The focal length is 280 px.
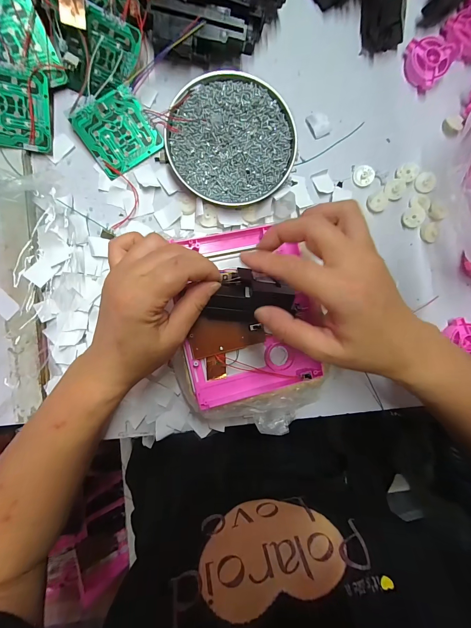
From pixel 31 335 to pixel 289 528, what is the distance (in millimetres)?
299

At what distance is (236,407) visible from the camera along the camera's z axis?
0.930 feet

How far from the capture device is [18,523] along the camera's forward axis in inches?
8.44

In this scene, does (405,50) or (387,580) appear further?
(405,50)

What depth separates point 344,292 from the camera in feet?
0.58

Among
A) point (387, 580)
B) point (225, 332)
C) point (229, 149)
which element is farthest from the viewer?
point (229, 149)

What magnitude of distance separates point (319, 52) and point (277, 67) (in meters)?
0.05

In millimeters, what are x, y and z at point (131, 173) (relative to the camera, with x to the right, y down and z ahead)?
(-113, -153, 306)

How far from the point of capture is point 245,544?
0.666 feet

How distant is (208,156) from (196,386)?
24.7cm

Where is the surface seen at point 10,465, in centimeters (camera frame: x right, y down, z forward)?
(-17.6, 11.8, 21.9)

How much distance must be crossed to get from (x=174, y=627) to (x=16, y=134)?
42.5 centimetres

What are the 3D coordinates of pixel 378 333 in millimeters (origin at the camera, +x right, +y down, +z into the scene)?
(94, 13, 185)

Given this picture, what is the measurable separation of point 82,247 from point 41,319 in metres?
0.09

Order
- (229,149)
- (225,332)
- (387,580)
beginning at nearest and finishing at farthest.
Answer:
(387,580)
(225,332)
(229,149)

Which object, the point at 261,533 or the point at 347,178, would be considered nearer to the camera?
the point at 261,533

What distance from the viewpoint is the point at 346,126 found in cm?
32.9

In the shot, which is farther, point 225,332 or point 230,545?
point 225,332

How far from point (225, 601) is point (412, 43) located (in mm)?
550

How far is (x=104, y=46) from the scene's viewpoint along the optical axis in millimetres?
279

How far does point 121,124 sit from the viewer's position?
0.967 ft

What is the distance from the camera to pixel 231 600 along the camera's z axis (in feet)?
0.57

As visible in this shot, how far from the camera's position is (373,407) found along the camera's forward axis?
0.34 metres
